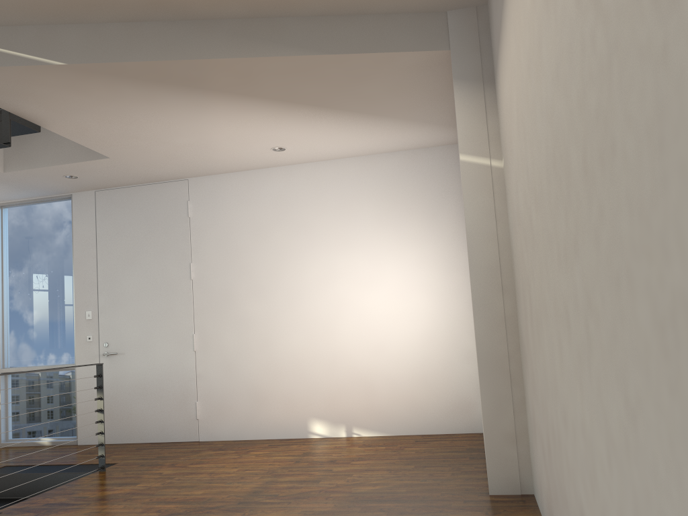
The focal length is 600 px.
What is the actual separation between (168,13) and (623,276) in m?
2.72

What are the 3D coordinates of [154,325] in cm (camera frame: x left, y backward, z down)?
(160, -503, 44)

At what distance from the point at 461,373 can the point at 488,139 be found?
6.84 feet

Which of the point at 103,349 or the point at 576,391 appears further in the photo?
the point at 103,349

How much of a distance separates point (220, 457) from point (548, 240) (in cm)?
322

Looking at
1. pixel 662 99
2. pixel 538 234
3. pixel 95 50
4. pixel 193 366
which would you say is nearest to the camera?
pixel 662 99

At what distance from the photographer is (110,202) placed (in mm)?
5209

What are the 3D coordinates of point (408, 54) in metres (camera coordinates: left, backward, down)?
(-0.33, -3.05, -1.12)

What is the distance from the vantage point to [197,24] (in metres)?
2.97

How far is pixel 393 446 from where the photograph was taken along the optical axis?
4.12m

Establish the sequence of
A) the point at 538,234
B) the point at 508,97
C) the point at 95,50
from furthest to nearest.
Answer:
the point at 95,50 → the point at 508,97 → the point at 538,234

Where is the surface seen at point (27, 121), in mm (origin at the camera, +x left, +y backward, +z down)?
(1969, -3709, -949)

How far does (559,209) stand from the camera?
134 centimetres

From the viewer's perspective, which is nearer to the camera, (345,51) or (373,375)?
(345,51)

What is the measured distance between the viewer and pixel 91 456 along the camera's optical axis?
451cm

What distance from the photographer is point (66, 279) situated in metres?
5.32

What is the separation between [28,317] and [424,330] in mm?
3554

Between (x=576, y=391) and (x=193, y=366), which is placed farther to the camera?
(x=193, y=366)

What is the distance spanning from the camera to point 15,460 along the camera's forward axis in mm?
4551

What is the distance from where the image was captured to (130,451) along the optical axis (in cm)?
460

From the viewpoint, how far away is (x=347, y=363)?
4658mm

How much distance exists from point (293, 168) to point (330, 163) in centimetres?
32

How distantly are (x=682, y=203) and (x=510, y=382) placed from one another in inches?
93.1
